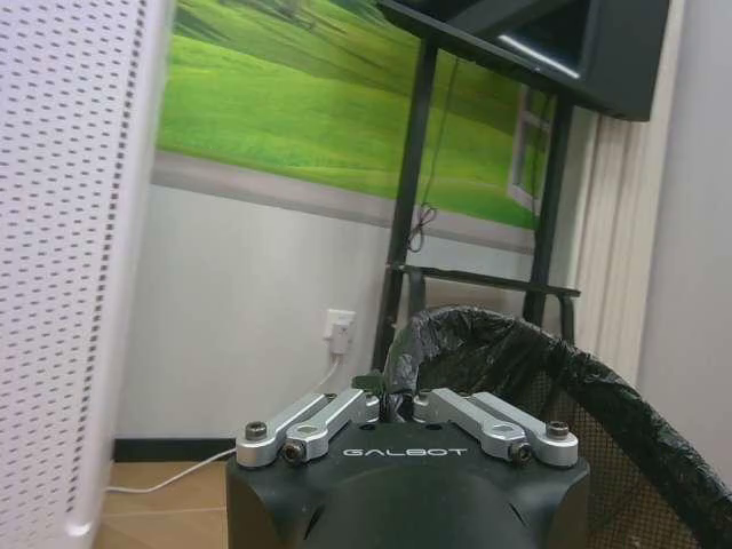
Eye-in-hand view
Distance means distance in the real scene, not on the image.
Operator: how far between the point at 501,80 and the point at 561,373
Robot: ~1.39m
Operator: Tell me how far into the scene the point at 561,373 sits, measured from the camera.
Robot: ~0.30m
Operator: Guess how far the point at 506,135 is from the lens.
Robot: ~1.47m
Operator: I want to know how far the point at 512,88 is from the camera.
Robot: ~1.47m
